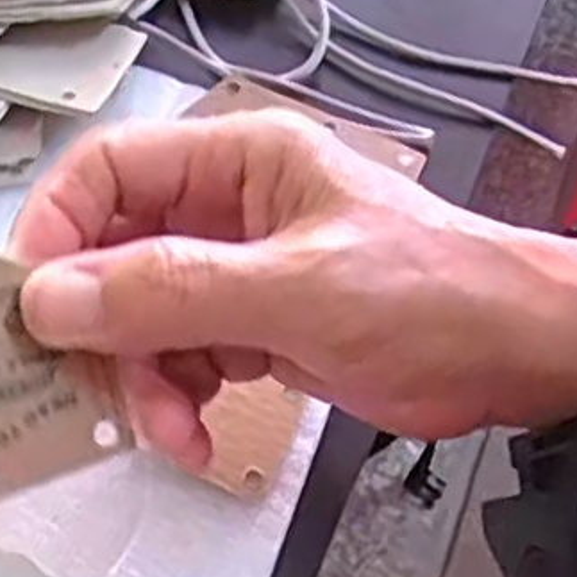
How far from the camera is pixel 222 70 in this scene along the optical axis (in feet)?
1.34

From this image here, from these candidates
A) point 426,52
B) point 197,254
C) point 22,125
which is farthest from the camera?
point 426,52

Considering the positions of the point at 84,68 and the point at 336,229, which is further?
the point at 84,68

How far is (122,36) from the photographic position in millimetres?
402

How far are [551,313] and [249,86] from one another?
0.18 meters

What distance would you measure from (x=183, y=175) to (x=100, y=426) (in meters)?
0.06

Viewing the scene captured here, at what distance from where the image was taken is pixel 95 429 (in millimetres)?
240

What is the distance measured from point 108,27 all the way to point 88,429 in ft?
0.69

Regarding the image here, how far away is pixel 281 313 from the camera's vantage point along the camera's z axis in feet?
0.75

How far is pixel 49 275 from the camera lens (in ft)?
0.76

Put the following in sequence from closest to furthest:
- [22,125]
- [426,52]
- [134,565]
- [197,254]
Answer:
[197,254]
[134,565]
[22,125]
[426,52]

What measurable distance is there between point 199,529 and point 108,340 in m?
0.10

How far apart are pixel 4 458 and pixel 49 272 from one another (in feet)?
0.13

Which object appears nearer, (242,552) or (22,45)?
(242,552)

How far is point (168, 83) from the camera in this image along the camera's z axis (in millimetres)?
408

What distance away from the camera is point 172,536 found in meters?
0.32

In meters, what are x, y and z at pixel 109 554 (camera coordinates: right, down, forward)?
(-0.051, 0.076, 0.314)

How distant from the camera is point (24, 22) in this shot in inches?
15.27

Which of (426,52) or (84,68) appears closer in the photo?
(84,68)

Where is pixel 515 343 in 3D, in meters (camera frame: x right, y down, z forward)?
(0.051, 0.012, 0.248)

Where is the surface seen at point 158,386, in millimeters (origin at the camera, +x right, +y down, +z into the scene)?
(-30, 23, 252)

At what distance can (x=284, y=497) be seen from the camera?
0.33 m

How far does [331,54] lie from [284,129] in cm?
18.3
